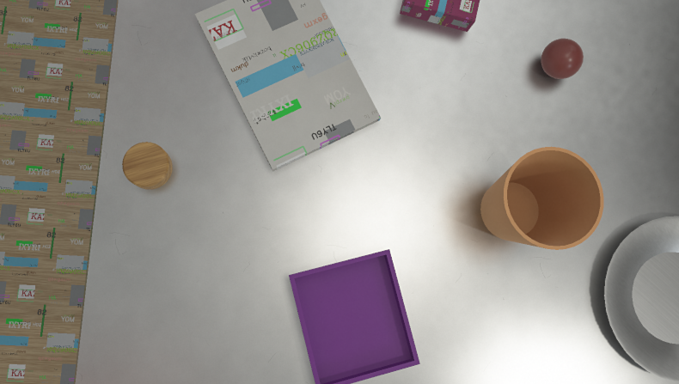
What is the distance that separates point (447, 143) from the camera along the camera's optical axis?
1.958 feet

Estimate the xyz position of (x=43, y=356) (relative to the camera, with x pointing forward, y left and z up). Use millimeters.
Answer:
(1191, 589, -326)

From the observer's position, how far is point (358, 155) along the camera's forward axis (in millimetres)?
587

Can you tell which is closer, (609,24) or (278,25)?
(278,25)

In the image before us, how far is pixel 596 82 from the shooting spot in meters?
0.621

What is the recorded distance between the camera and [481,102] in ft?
1.989

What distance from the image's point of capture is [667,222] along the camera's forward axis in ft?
1.938

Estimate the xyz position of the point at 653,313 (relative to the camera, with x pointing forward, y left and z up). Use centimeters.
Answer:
(58.8, -30.8, -11.9)

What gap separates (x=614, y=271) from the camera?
580 millimetres

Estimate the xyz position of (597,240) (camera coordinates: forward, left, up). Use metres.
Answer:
(0.598, -0.257, -0.048)

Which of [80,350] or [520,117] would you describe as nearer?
[80,350]

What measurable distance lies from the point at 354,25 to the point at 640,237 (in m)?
0.352

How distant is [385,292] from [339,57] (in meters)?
0.231

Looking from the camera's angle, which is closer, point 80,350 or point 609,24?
point 80,350

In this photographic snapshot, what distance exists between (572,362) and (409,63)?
33.4 centimetres

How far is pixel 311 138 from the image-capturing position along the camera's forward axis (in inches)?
22.57

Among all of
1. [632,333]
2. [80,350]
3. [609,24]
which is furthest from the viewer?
[609,24]

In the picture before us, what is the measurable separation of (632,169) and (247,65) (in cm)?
40.1

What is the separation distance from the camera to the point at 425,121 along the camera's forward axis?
23.54 inches

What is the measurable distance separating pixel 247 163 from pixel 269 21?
142mm

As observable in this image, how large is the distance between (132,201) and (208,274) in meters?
0.099

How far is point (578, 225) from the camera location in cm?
51.9

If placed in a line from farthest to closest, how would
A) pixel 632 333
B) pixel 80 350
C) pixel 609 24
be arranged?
1. pixel 609 24
2. pixel 632 333
3. pixel 80 350
